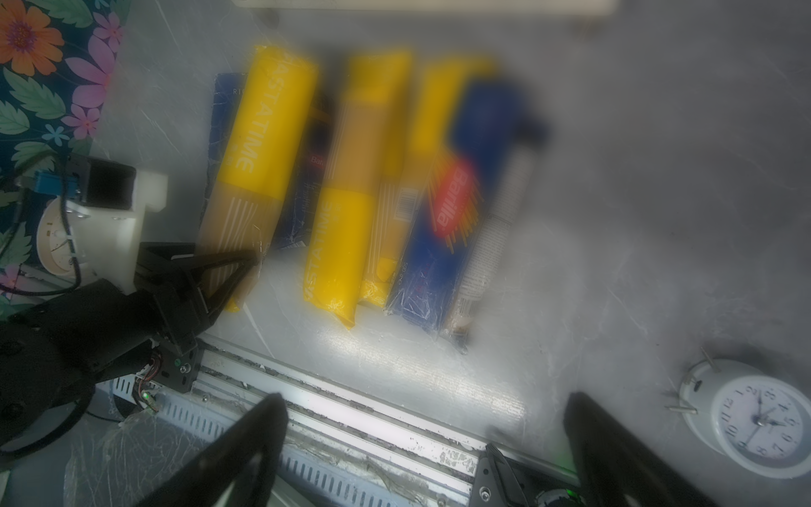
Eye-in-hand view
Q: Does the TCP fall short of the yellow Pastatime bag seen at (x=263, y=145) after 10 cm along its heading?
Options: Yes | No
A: Yes
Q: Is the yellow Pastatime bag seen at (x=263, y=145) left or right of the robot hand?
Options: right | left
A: left
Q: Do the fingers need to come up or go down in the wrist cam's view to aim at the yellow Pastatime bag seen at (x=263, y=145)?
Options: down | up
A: up
